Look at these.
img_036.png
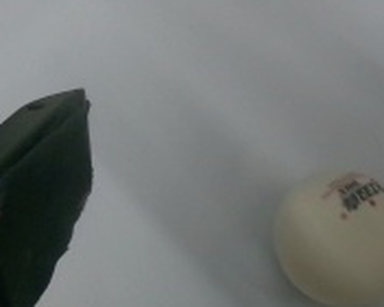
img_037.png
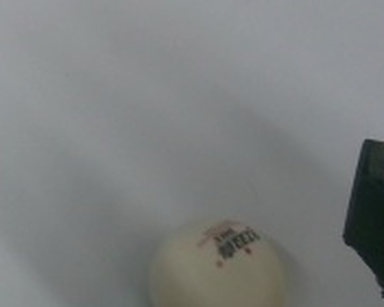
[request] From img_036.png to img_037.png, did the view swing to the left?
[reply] no
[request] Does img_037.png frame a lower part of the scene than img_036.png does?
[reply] no
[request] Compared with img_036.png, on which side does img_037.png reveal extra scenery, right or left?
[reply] right
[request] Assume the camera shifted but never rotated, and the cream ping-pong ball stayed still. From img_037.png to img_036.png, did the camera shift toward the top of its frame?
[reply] no
